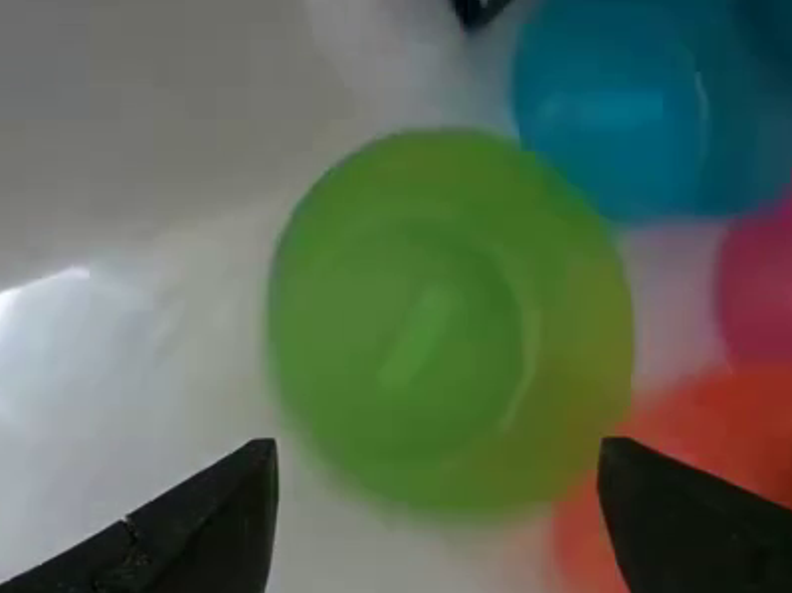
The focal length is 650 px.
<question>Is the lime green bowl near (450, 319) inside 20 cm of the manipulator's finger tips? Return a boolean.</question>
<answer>True</answer>
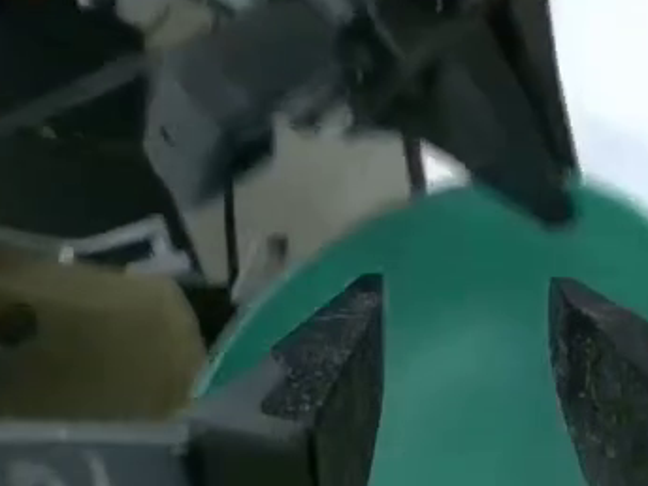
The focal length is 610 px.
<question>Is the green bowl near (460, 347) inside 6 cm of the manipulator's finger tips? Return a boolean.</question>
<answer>False</answer>
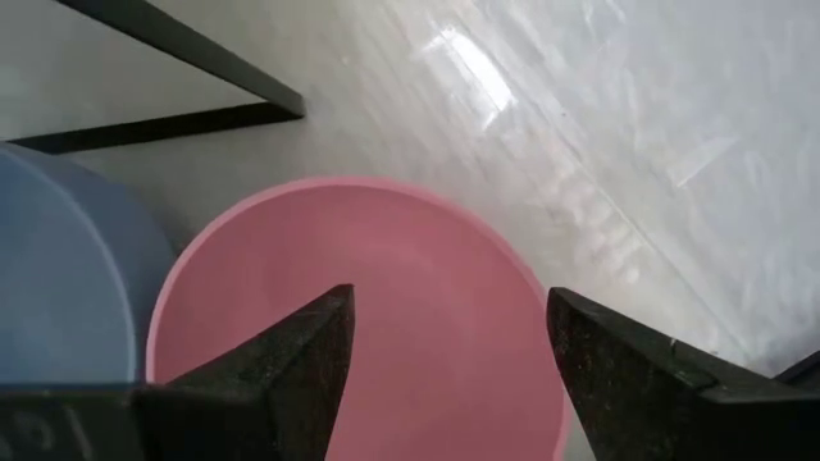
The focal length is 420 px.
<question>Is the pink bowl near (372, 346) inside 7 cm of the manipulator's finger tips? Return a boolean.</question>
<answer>False</answer>
